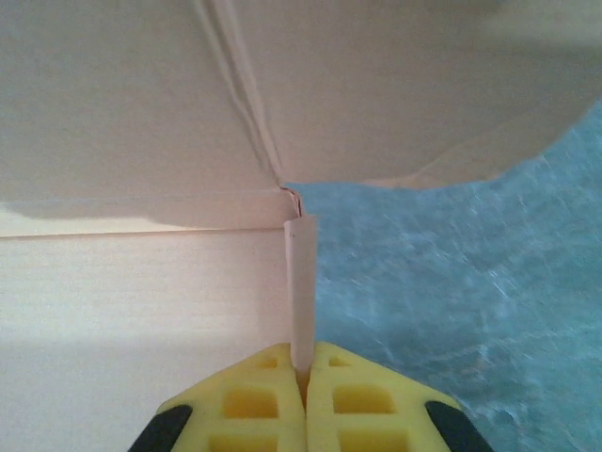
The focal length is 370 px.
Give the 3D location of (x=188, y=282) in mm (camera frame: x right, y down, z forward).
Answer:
(-35, 18, 112)

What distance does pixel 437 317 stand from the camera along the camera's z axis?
0.736ft

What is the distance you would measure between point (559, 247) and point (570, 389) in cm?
7.6

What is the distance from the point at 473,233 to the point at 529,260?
34 millimetres

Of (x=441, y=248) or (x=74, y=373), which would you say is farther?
(x=441, y=248)

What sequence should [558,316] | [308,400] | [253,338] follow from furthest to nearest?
[558,316]
[253,338]
[308,400]

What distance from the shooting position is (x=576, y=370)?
18.7 cm

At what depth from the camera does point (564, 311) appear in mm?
198

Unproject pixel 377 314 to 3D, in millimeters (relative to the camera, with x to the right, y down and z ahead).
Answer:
(48, 60, 241)

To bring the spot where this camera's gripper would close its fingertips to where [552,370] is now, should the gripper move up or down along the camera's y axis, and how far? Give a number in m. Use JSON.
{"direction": "down", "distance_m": 0.042}

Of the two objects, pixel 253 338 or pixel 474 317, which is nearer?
pixel 253 338

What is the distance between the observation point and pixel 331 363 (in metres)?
0.081

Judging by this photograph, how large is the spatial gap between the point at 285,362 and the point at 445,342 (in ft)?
0.549

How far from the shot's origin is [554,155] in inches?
8.98

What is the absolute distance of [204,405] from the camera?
6.4cm

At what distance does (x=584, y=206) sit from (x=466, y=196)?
6.4cm

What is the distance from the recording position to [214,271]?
11.0 cm

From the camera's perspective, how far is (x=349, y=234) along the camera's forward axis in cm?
27.0

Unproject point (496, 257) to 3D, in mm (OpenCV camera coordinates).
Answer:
(116, 21, 222)

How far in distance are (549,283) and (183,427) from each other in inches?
8.49

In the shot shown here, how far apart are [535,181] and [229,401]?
0.232 meters

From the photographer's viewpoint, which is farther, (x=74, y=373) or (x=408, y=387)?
(x=74, y=373)

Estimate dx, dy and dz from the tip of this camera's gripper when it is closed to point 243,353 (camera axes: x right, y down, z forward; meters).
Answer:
(-0.019, 0.005, 0.020)

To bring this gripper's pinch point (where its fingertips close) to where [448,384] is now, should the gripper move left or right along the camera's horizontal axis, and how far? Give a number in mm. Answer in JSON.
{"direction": "right", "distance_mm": 82}

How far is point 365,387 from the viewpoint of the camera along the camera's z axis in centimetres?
7.1

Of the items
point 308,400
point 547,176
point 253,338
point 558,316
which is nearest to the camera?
point 308,400

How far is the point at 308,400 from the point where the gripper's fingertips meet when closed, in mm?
28
